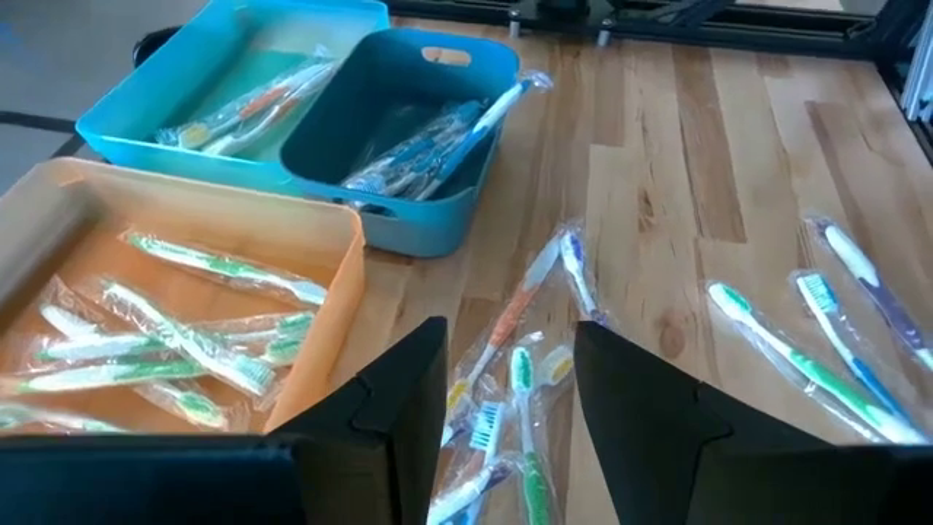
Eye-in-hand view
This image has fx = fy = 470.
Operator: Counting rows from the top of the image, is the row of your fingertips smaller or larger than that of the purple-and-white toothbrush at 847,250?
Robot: Larger.
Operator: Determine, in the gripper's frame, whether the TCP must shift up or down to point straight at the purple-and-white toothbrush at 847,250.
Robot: Down.
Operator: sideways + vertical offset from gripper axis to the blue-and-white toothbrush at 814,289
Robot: 243 mm right, 78 mm down.
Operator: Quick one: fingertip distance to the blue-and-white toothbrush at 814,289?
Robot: 339 mm.
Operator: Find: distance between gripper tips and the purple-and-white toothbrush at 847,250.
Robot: 391 mm.
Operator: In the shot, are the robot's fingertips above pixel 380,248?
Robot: No.
